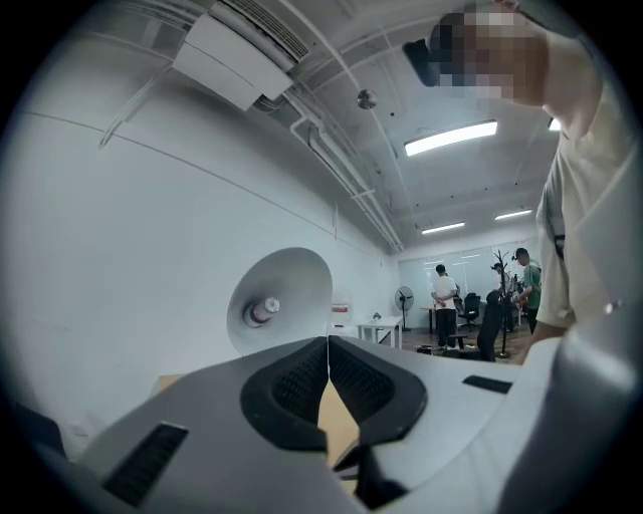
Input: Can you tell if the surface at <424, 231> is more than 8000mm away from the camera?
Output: no
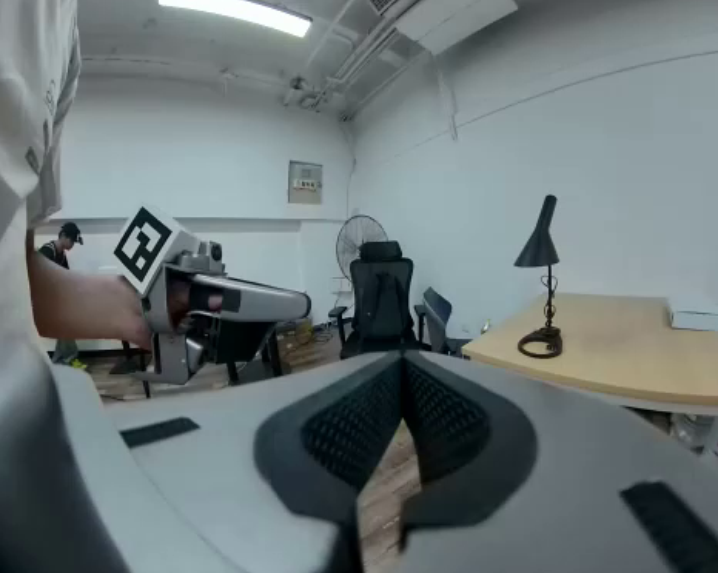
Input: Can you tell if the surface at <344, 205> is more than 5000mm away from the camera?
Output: no
